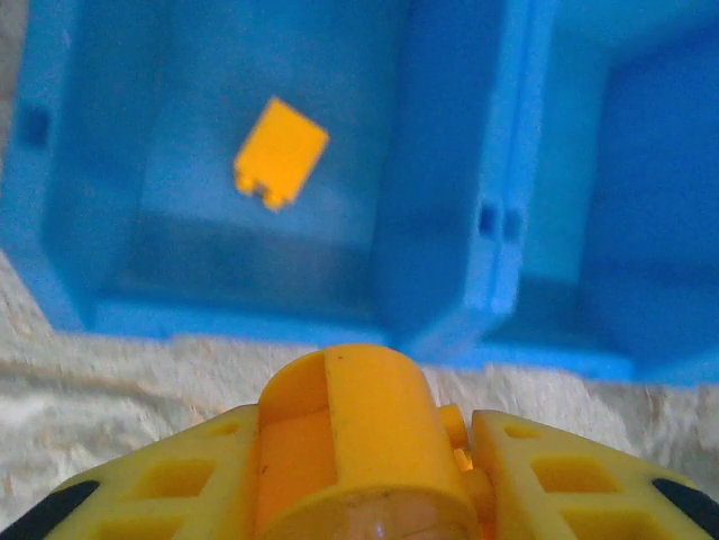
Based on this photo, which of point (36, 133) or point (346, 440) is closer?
point (346, 440)

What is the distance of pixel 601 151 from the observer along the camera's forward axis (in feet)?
0.99

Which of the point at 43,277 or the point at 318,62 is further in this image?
the point at 318,62

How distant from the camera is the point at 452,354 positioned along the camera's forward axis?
205mm

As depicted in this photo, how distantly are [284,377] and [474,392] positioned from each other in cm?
23.1

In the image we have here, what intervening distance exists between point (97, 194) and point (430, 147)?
0.456ft

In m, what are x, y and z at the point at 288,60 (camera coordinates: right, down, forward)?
(-0.043, -0.116, 0.243)

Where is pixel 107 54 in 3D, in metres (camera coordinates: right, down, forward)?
(-0.089, -0.074, 0.150)

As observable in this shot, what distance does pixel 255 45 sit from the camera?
0.779 feet

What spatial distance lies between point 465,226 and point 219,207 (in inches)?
5.37

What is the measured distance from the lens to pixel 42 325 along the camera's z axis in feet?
0.71

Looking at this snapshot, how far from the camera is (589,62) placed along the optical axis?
0.30 metres

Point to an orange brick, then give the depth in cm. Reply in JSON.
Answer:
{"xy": [343, 422], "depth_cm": 7.0}

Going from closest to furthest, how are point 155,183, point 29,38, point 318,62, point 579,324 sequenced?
point 29,38
point 155,183
point 318,62
point 579,324

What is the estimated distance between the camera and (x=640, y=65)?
0.28m

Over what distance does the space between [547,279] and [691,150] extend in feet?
0.35

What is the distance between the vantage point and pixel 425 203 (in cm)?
20.0

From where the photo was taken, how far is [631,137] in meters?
0.28
